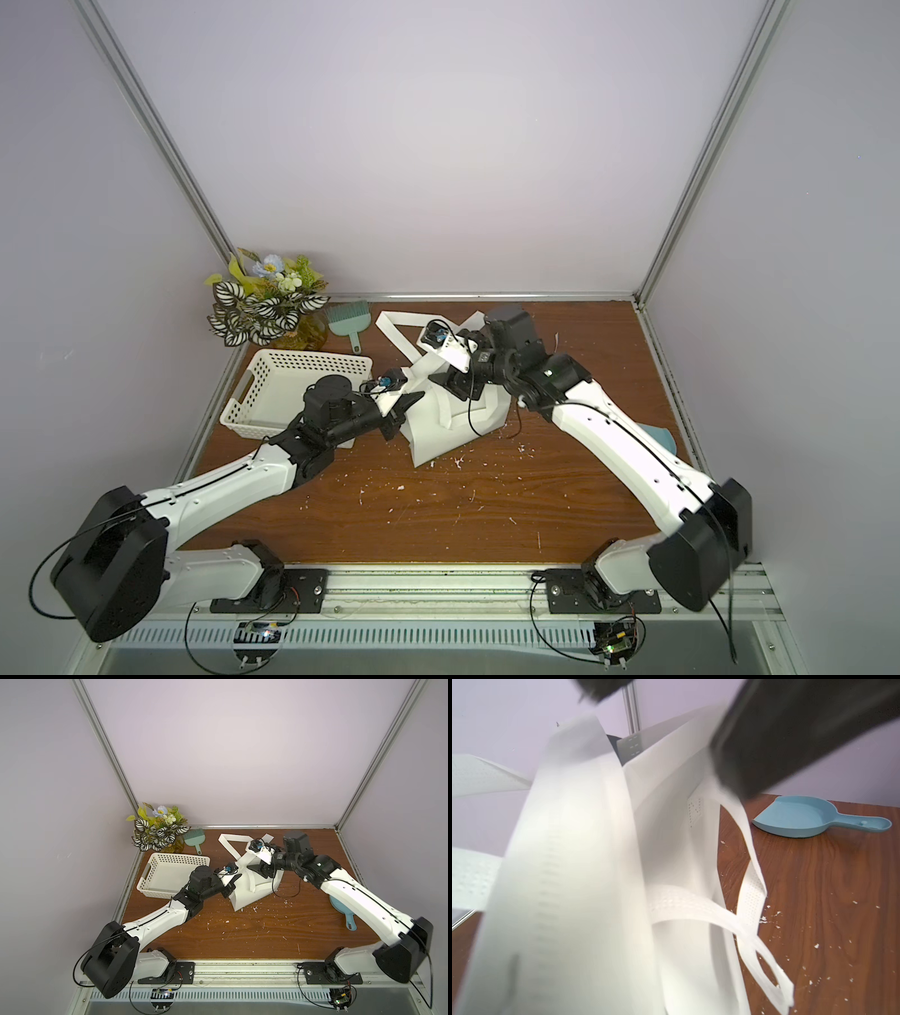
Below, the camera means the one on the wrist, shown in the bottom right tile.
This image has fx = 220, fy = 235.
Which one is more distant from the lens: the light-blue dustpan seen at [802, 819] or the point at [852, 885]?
The light-blue dustpan seen at [802, 819]

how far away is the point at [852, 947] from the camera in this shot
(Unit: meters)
0.302 m

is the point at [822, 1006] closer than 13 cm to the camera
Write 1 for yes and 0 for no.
0

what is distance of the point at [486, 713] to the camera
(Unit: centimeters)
36.6 cm

